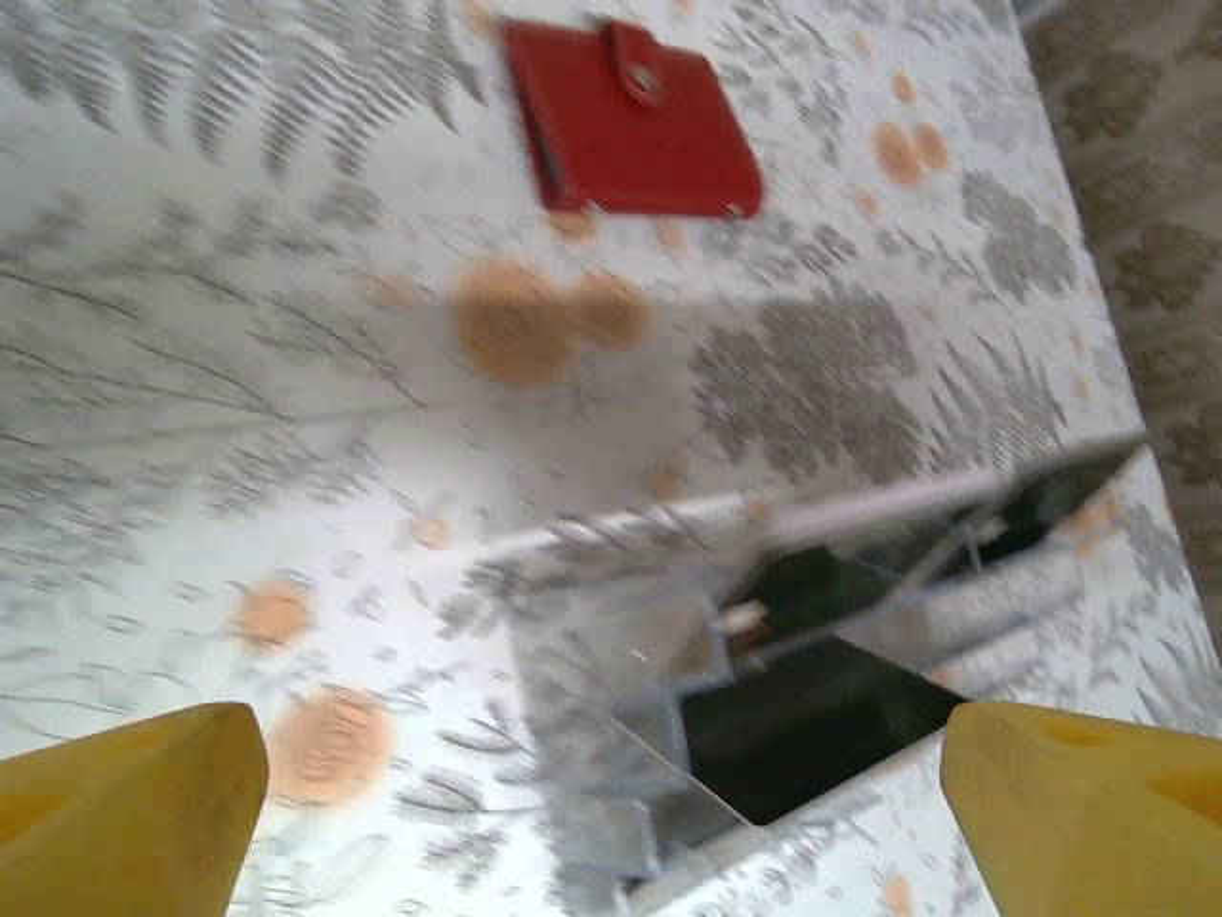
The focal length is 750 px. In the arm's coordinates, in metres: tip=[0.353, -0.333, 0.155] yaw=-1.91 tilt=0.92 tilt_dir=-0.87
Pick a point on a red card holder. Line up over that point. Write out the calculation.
Red card holder: pixel (634, 132)
Where the gripper would land: (354, 715)
Gap right in the image ≈ 0.079 m
Gap up in the image ≈ 0.211 m
Image right, in the arm's axes = (cos(yaw), sin(yaw)) = (cos(-1.91), sin(-1.91)) = (-0.333, -0.943)
Image up, in the arm's axes = (-sin(yaw), cos(yaw)) = (0.943, -0.333)
Move = gap right × image right + gap up × image up = 0.079 × (-0.333, -0.943) + 0.211 × (0.943, -0.333) = (0.173, -0.145) m
Target = tip + move = (0.353, -0.333) + (0.173, -0.145) = (0.526, -0.478) m
Length of the move = √(0.173² + (-0.145)²) = 0.226 m
Lined up to begin with (within 0.02 m)? 0.226 ≥ 0.02, so no
